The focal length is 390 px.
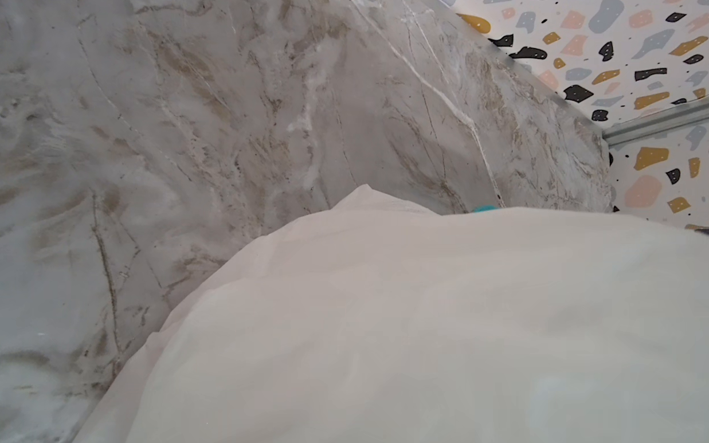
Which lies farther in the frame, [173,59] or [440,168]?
[440,168]

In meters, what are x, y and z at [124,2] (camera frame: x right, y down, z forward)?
(-0.154, -0.137, 0.251)

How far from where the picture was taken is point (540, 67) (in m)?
0.628

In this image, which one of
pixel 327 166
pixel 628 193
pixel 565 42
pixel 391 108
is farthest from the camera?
pixel 628 193

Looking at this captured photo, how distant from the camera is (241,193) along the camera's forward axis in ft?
0.930

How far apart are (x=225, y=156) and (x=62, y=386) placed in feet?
0.536

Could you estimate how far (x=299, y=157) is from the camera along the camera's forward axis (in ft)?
1.049

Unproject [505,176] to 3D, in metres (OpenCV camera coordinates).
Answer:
(0.194, -0.054, 0.510)

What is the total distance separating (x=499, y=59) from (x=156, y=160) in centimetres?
48.0

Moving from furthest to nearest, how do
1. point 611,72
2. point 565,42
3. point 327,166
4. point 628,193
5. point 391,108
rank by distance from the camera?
point 628,193 > point 611,72 > point 565,42 > point 391,108 > point 327,166

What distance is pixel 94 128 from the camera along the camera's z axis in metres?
0.231

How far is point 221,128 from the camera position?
0.921ft

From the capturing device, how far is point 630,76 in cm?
63.8

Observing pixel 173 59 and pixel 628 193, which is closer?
pixel 173 59

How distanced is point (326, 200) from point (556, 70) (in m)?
0.508

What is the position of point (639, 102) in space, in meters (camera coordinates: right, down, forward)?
(0.502, -0.196, 0.703)

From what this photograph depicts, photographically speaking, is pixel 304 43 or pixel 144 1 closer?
pixel 144 1

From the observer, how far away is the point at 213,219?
0.268 metres

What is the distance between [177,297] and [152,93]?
0.129 m

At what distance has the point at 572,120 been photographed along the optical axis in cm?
66.5

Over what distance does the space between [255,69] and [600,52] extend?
542 millimetres

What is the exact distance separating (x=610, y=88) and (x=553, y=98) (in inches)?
3.90

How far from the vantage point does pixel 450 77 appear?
0.467 meters
